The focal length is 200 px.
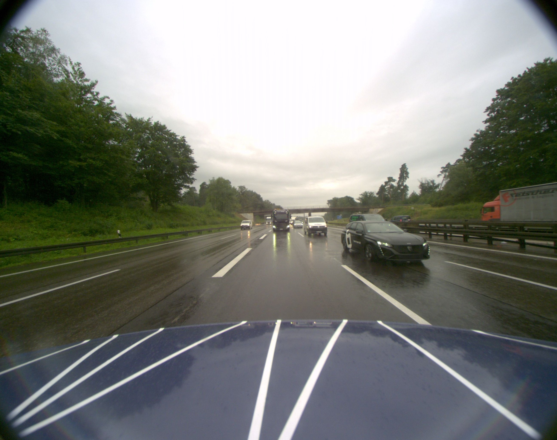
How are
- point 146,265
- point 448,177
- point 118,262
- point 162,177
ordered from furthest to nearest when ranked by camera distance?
point 448,177 → point 162,177 → point 118,262 → point 146,265

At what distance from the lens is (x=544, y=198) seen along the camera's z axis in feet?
55.2

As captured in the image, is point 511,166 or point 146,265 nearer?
point 146,265

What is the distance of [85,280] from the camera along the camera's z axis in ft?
20.4

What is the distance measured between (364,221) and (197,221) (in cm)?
2801

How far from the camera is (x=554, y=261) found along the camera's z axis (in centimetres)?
669

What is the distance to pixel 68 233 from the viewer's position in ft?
45.0

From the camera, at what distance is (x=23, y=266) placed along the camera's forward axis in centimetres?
881

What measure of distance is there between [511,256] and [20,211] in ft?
93.1

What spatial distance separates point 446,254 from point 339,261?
197 inches

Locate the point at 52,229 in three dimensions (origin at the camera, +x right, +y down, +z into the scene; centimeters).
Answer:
(-1539, 50, 1325)

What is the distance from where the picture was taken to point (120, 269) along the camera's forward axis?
7.59 metres

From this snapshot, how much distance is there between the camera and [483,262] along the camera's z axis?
689 centimetres

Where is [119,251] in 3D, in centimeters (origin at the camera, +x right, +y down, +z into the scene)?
(-1096, 198, 1342)

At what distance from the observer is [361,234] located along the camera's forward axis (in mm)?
7732

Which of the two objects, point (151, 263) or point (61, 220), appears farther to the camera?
point (61, 220)

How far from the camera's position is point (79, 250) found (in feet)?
39.9

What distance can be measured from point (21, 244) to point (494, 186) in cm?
6897

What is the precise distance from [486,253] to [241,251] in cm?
1142

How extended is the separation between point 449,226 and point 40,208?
29.9 meters

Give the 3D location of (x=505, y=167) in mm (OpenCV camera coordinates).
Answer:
(42061, -10226, 36417)

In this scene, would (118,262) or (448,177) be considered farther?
(448,177)

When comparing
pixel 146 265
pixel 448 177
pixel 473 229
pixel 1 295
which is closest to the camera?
pixel 1 295
